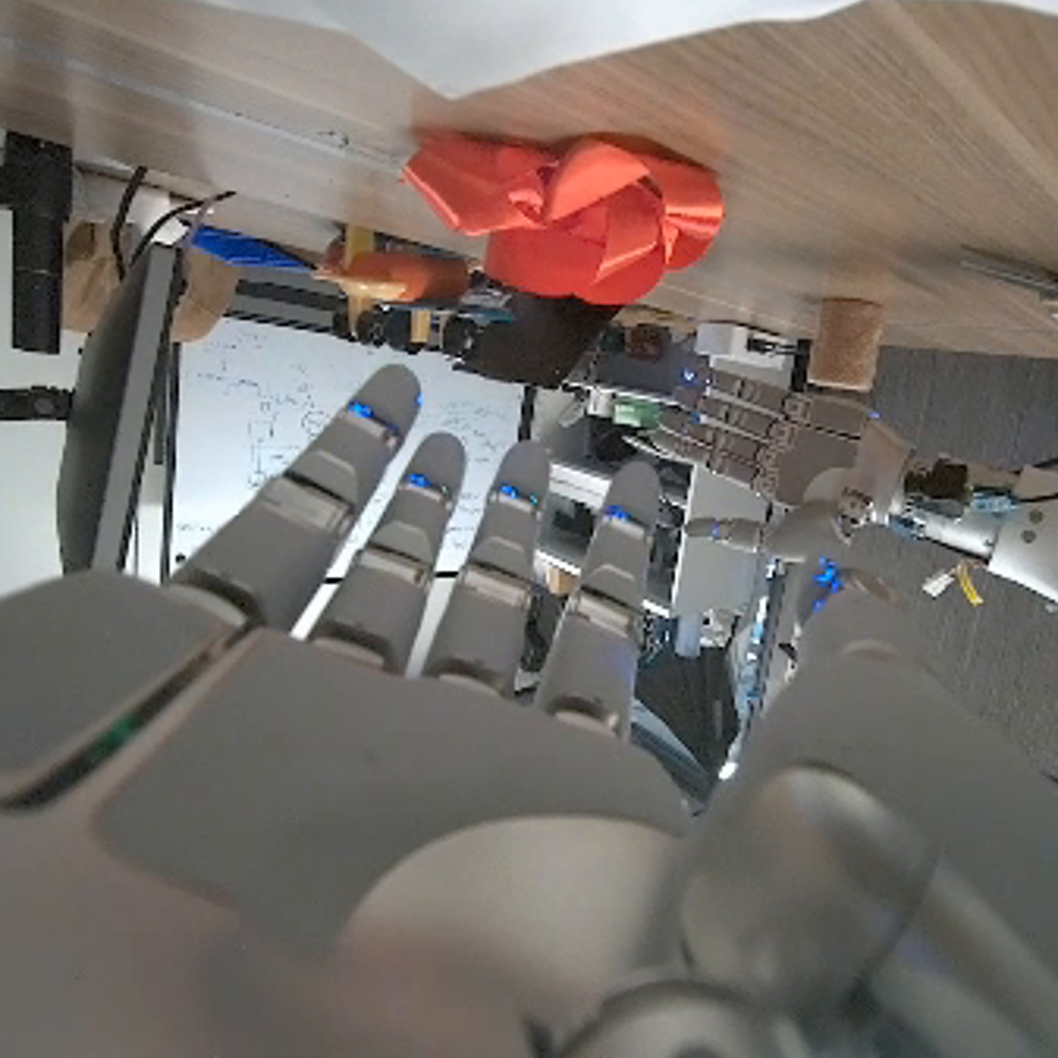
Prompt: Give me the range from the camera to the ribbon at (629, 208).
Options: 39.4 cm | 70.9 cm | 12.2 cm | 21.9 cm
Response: 39.4 cm

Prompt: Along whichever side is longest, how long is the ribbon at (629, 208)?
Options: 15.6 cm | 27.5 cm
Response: 15.6 cm

